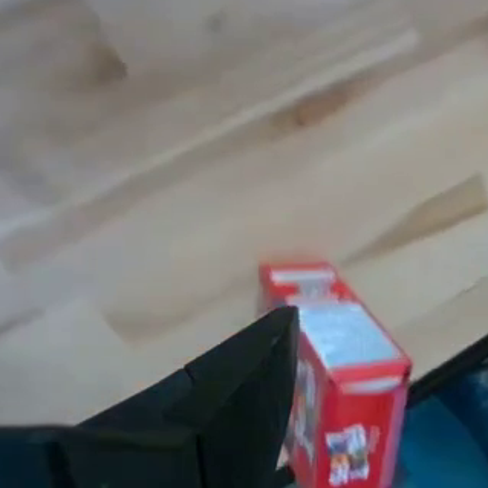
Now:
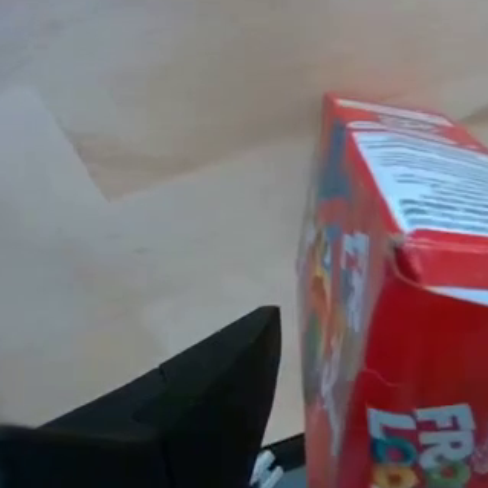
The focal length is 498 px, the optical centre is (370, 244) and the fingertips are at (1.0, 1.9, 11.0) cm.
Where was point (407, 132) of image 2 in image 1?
[315, 297]
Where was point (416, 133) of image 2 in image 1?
[320, 296]
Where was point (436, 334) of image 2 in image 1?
[350, 406]
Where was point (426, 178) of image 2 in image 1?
[331, 337]
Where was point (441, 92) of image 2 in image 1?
[328, 247]
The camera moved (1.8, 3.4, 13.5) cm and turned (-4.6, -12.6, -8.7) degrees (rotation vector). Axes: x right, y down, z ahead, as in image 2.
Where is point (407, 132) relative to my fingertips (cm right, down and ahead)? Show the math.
Match in image 1: (315, 297)
Lens distortion: small
Without the rotation = (315, 297) rotated by (4.6, 12.6, 8.7) degrees = (420, 256)
Parallax in y = 256 − 132 = 124 px
Pixels from centre = 256 − 244 = 12 px
Depth = (focal length × move down − pixels from centre × move ahead) / parallax = (498 × 3.4 − 12 × 13.5) / 124 = (1693.2 − 162) / 124 = 1531.2 / 124 = 12.3 cm
Right of the camera = (x − centre x) × depth / focal length = (407 − 370) × 12.3 / 498 = 0.9 cm
Down from the camera = (y − centre y) × depth / focal length = (132 − 244) × 12.3 / 498 = -2.8 cm
Offset = (right, down, depth) − fingertips = (0.9, -2.8, 12.3) − (1.0, 1.9, 11.0) = (-0.1, -4.7, 1.3) cm
Would closing now pinch that exact spot? no
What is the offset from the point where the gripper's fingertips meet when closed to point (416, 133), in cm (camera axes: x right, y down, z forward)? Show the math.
Match in image 1: (320, 296)
Lens distortion: small
Without the rotation = (320, 296) rotated by (4.6, 12.6, 8.7) degrees = (425, 256)
Parallax in y = 256 − 133 = 123 px
Pixels from centre = 256 − 244 = 12 px
Depth = (focal length × move down − pixels from centre × move ahead) / parallax = (498 × 3.4 − 12 × 13.5) / 123 = (1693.2 − 162) / 123 = 1531.2 / 123 = 12.4 cm
Right of the camera = (x − centre x) × depth / focal length = (416 − 370) × 12.4 / 498 = 1.1 cm
Down from the camera = (y − centre y) × depth / focal length = (133 − 244) × 12.4 / 498 = -2.8 cm
Offset = (right, down, depth) − fingertips = (1.1, -2.8, 12.4) − (1.0, 1.9, 11.0) = (0.1, -4.7, 1.4) cm
Would closing now pinch that exact spot? no
